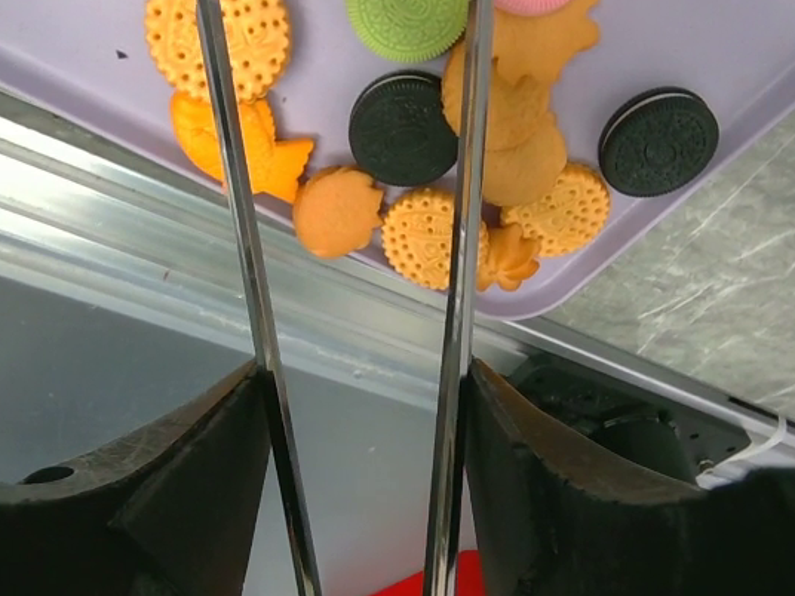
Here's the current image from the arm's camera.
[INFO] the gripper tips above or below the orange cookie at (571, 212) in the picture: below
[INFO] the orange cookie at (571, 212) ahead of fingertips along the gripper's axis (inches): 4.4
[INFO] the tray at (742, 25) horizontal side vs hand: right
